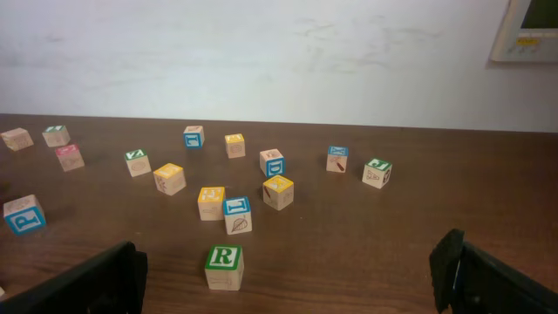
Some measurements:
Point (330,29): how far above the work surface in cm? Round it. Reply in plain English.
Its height is 19 cm.

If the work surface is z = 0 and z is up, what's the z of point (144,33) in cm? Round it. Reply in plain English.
Its height is 18 cm.

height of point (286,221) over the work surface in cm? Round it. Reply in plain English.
Its height is 0 cm.

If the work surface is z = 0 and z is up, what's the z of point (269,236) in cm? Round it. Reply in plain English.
It's 0 cm up.

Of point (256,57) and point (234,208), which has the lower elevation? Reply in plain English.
Point (234,208) is lower.

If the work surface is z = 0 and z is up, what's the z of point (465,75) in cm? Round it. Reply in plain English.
It's 11 cm up.

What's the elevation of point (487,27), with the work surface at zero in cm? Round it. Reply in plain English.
Its height is 20 cm.

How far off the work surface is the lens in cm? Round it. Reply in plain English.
The camera is at 25 cm.

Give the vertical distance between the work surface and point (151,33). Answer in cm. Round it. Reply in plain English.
Its height is 18 cm.

